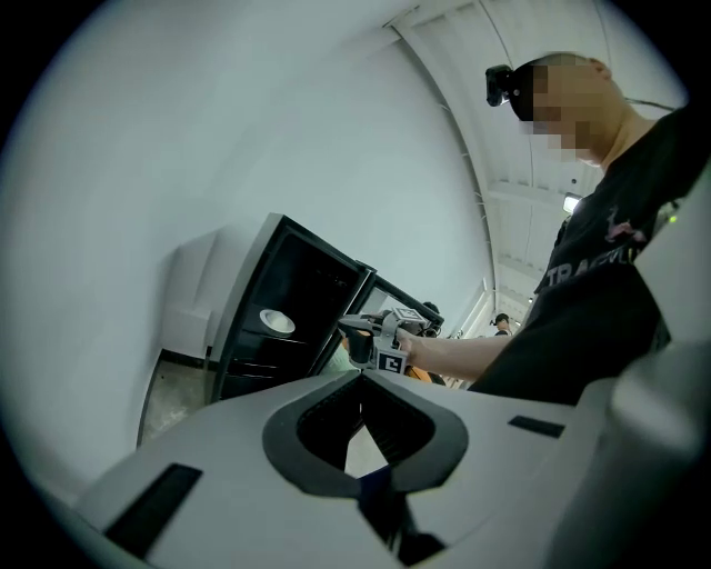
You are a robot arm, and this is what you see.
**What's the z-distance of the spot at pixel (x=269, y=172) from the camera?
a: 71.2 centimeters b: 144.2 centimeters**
a

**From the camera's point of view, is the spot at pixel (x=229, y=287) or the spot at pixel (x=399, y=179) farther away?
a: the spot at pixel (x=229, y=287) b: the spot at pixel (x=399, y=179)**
b

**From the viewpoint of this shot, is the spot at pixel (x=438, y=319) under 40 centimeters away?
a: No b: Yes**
a

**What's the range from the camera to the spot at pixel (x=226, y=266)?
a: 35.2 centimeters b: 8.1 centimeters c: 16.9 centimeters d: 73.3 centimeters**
d

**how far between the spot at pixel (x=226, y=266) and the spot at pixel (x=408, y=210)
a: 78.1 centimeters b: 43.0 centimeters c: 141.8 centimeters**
c

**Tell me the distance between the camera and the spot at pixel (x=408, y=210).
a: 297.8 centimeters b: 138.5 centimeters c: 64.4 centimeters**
b

